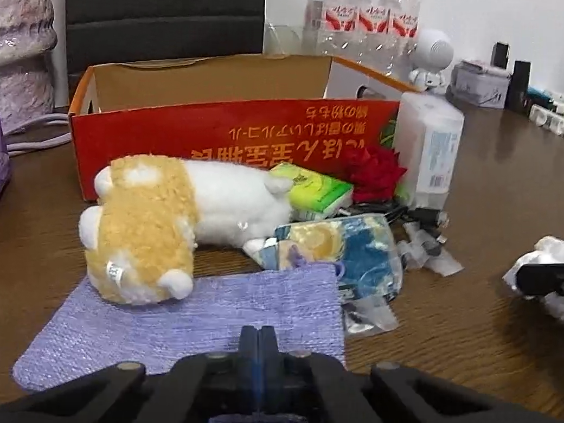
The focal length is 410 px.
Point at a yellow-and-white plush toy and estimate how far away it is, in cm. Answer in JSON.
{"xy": [139, 233], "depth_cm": 17.7}
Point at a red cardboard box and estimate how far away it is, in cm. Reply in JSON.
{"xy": [253, 108], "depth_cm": 29.4}
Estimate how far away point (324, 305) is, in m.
0.181
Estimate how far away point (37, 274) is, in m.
0.225
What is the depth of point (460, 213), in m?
0.308
